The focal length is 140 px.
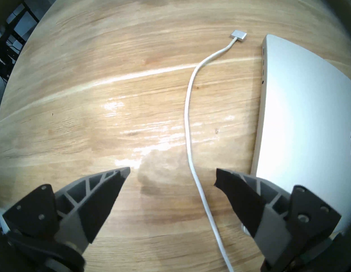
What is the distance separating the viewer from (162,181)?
13.0cm

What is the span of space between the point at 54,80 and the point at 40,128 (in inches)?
2.84

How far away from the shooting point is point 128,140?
141 mm

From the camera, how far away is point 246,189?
77 millimetres

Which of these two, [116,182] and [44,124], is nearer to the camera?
[116,182]

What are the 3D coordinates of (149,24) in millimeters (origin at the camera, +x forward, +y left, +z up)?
(174, 35, 158)

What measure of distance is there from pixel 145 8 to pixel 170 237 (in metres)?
0.308

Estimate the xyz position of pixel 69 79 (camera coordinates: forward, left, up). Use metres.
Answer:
(0.164, 0.145, 0.077)

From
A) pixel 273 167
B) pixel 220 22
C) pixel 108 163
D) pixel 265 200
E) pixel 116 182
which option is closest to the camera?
pixel 265 200

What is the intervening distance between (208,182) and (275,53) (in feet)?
0.527

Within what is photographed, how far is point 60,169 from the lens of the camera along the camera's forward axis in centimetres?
13.8

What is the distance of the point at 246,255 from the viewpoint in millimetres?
111

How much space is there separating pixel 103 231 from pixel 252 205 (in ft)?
0.457

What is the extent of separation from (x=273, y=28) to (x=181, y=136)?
21.6 centimetres

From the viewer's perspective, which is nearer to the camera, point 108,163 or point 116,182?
point 116,182

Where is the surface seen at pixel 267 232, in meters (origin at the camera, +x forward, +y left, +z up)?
(0.057, -0.045, -0.047)

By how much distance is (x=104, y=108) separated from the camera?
150mm

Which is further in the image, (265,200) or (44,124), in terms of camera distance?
(44,124)

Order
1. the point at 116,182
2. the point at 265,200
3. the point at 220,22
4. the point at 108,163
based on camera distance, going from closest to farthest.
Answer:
the point at 265,200 < the point at 116,182 < the point at 108,163 < the point at 220,22

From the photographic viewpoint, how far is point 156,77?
0.506ft

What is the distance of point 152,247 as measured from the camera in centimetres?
11.8

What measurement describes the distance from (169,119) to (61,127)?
0.440 feet

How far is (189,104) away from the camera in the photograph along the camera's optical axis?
0.145m
